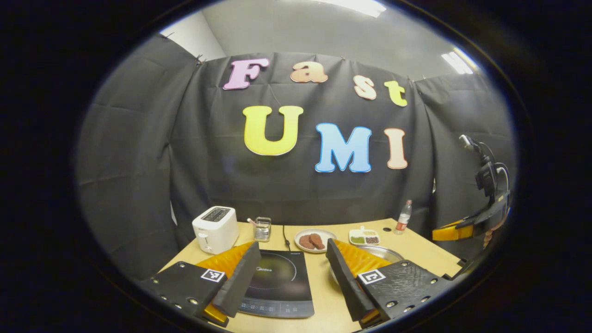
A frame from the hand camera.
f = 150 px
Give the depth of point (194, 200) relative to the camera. About 816 mm
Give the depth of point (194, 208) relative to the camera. About 817 mm
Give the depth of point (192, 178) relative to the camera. About 811 mm
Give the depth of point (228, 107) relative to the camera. About 810 mm
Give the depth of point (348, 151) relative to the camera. About 874 mm
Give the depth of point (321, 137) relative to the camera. About 861 mm
